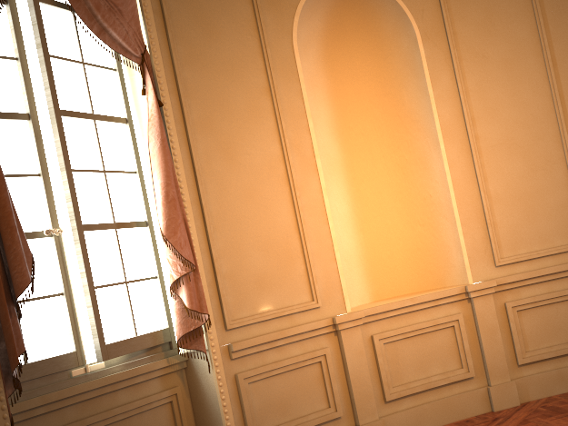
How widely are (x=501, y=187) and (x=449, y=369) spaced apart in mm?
1330

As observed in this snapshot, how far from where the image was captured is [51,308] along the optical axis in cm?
425

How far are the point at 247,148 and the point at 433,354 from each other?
6.16 ft

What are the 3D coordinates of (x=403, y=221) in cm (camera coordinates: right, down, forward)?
(88, 6, 589)

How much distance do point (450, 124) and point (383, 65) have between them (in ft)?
2.33

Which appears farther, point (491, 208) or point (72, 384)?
point (491, 208)

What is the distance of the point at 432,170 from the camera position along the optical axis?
573 centimetres

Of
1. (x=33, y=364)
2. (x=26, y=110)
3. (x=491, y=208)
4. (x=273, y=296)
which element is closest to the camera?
(x=33, y=364)

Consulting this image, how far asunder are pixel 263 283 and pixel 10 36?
196 cm

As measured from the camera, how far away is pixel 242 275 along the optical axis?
492cm

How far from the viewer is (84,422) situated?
4216 millimetres

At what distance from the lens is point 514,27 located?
18.6 ft

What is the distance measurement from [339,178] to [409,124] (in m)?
0.65

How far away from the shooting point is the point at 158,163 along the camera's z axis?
15.2ft

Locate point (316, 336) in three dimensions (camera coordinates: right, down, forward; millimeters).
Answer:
(210, 787, 5127)

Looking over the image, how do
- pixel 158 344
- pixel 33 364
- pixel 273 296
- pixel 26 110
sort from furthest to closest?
1. pixel 273 296
2. pixel 158 344
3. pixel 26 110
4. pixel 33 364

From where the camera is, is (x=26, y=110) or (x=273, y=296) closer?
(x=26, y=110)

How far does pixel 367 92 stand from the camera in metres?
5.97

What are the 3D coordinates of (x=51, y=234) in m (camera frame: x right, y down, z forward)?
(-1.19, 0.11, 4.33)

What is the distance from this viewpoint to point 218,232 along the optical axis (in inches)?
192

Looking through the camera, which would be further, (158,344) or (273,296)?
(273,296)

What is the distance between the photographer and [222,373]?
15.4 ft

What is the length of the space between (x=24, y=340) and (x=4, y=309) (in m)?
0.49
